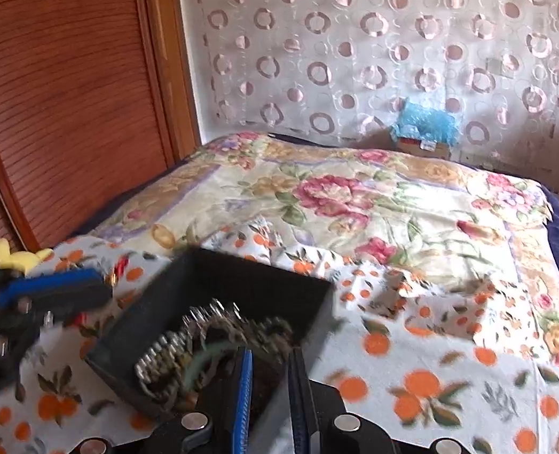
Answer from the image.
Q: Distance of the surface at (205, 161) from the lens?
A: I'd say 1.23 m.
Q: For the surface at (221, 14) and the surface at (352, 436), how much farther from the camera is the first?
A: The surface at (221, 14) is farther by 1.71 m.
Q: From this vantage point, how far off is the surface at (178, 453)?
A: About 0.06 m from the camera.
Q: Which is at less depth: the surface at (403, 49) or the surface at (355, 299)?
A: The surface at (355, 299) is the nearer one.
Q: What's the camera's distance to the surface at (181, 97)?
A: It's 2.08 m away.
